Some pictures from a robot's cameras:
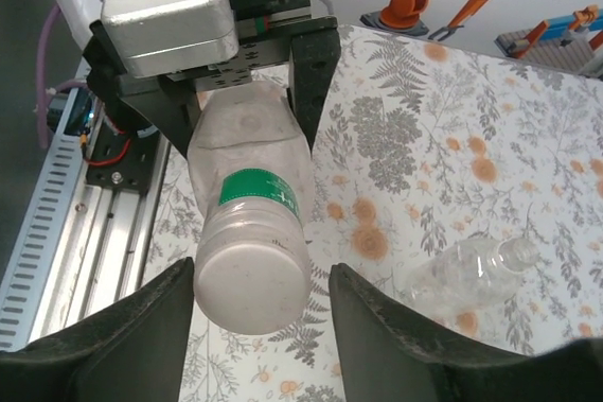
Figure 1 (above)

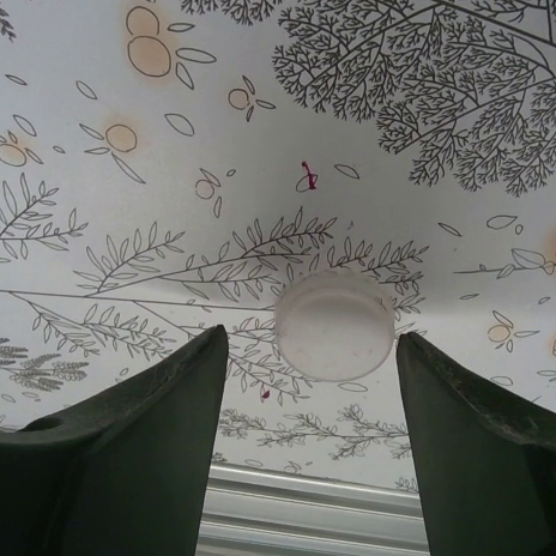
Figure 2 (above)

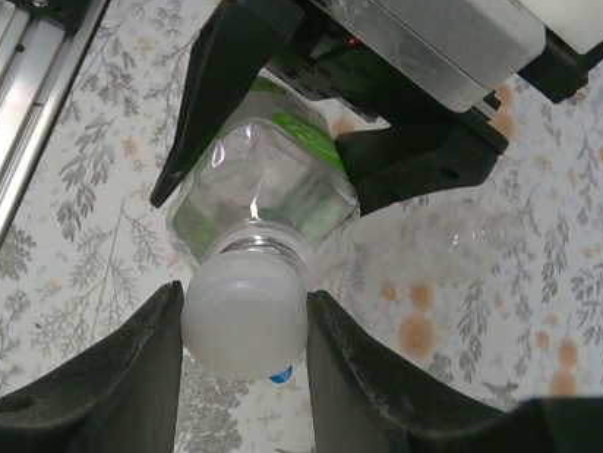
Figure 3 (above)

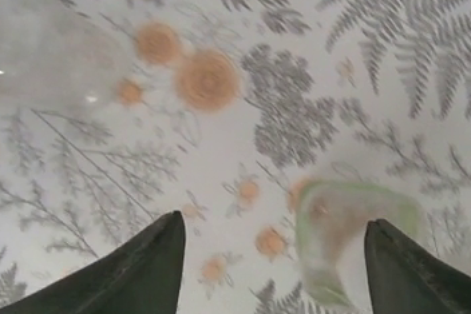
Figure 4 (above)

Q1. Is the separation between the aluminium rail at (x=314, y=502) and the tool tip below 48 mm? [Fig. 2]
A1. no

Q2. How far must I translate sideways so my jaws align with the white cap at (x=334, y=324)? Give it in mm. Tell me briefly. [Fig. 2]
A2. Roughly 8 mm right for the white cap at (x=334, y=324).

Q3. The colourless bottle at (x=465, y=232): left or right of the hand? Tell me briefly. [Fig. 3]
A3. Confirmed: right.

